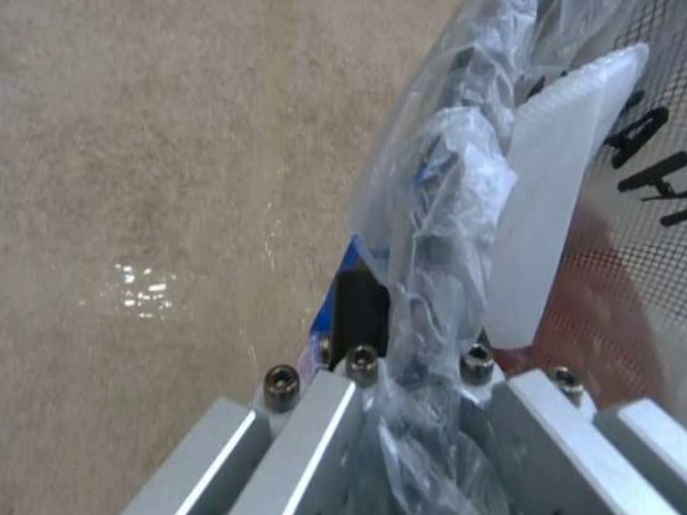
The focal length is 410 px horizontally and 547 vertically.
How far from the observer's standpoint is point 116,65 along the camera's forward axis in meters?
0.53

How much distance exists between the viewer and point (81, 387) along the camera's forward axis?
383 mm

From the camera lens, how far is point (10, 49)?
497 millimetres

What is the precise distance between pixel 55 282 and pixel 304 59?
401mm

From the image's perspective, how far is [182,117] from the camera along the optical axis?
52.6cm

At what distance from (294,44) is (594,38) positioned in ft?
1.85

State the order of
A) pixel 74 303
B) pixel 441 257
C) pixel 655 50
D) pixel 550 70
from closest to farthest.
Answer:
1. pixel 441 257
2. pixel 550 70
3. pixel 655 50
4. pixel 74 303

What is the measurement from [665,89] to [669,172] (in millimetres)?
31

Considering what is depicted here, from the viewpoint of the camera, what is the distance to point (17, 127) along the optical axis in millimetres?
461

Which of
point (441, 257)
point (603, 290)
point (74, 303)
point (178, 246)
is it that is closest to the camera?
point (441, 257)

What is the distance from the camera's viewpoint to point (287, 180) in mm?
533

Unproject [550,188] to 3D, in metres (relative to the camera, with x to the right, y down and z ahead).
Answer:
(0.066, -0.017, 0.127)

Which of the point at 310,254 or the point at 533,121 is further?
the point at 310,254

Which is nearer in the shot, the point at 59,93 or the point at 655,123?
the point at 655,123

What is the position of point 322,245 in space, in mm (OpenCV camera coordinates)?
(-26, -12, 511)

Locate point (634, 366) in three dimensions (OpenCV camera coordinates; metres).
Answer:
(0.150, 0.042, 0.203)

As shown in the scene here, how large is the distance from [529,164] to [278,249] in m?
0.39

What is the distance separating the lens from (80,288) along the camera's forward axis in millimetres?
415

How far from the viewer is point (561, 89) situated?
0.380 ft

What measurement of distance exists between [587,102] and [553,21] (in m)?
0.02

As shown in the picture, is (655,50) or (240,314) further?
(240,314)

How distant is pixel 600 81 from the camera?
0.11m

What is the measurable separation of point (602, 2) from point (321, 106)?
50.0 centimetres
